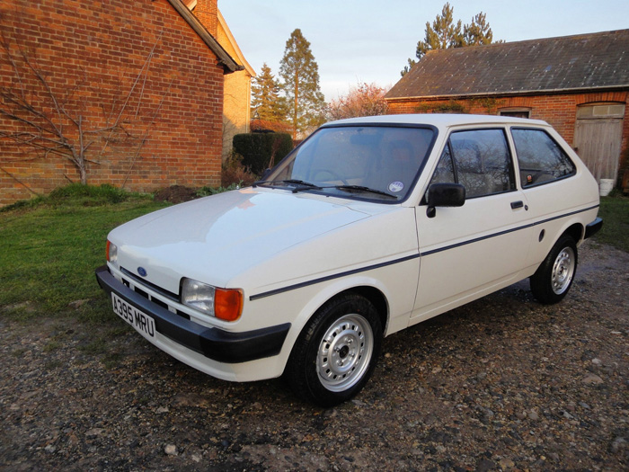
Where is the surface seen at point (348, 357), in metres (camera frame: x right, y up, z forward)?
(0.20, -0.73, 2.84)

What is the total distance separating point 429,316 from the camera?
10.8ft

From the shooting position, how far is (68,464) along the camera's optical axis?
2246mm

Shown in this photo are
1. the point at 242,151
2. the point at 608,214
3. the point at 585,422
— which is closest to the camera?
the point at 585,422

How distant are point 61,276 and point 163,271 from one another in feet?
9.76

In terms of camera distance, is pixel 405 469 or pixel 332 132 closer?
pixel 405 469

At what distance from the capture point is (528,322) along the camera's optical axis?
13.8 ft

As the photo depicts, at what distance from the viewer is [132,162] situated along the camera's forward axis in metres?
10.1

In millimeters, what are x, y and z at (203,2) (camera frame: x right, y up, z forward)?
(-3869, 8146, 16484)

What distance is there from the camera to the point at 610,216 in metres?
10.0

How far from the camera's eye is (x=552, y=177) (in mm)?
4277

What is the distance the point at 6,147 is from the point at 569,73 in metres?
16.3

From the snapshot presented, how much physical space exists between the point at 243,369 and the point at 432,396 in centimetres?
129

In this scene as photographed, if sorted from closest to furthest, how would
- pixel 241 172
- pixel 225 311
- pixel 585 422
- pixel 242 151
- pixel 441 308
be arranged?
pixel 225 311 < pixel 585 422 < pixel 441 308 < pixel 241 172 < pixel 242 151

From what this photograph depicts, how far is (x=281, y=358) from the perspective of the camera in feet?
8.02

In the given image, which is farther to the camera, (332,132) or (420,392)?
(332,132)

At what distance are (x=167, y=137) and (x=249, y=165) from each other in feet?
23.5

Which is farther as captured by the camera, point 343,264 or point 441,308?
point 441,308

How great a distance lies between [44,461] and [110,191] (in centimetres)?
798

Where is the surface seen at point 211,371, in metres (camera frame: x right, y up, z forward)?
(-0.53, -0.70, 2.43)

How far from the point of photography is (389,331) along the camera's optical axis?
9.91ft

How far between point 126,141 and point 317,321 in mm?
8763

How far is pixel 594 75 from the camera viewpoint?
15102mm
